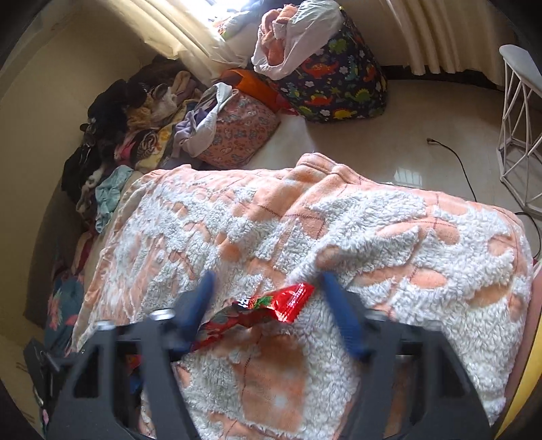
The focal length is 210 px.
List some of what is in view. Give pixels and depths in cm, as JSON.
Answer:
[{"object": "blanket", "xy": [389, 230], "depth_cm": 10.8}]

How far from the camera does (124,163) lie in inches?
46.97

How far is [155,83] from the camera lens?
1.094 m

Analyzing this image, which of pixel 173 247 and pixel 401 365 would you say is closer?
pixel 401 365

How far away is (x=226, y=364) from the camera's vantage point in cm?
11.9

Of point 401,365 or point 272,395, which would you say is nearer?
point 401,365

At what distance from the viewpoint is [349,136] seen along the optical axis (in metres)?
0.846

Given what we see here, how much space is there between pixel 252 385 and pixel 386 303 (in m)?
0.097

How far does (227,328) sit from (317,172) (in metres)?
0.141

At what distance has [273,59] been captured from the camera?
0.660 meters

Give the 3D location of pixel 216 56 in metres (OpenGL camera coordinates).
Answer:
(-0.361, 1.125, -1.037)

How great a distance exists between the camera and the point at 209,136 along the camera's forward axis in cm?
101.1

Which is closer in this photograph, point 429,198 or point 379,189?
point 429,198

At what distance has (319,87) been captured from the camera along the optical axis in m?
0.720

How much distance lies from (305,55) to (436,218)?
2.569ft

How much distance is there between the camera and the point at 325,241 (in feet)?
0.414

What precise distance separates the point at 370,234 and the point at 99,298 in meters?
0.611

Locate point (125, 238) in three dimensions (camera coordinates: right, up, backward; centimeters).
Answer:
(-33.6, -3.7, -39.9)
